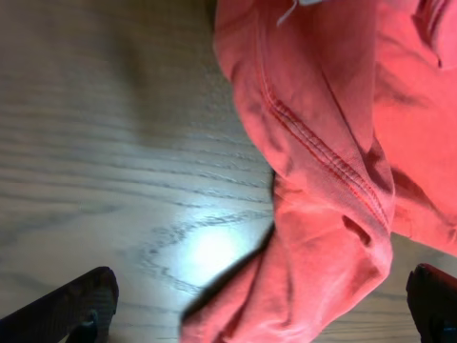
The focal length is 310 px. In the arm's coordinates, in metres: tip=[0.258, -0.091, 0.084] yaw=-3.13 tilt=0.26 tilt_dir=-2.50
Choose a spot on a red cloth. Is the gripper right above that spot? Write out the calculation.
Red cloth: at (399, 93)
Spot straight below the gripper: (227, 181)
Gap right in the picture ≈ 0.105 m
Gap up in the picture ≈ 0.052 m
Picture right, in the arm's axes = (cos(yaw), sin(yaw)) = (cos(-3.13), sin(-3.13)) = (-1.000, -0.012)
Picture up, in the arm's axes = (-sin(yaw), cos(yaw)) = (0.012, -1.000)
Move = gap right · picture right + gap up · picture up = 0.105 · (-1.000, -0.012) + 0.052 · (0.012, -1.000) = (-0.104, -0.053) m
New position = tip + move = (0.258, -0.091) + (-0.104, -0.053) = (0.154, -0.144) m
Length of the move = √((-0.104)² + (-0.053)²) = 0.117 m
Lined up (within 0.02 m)? 0.117 ≥ 0.02, so no
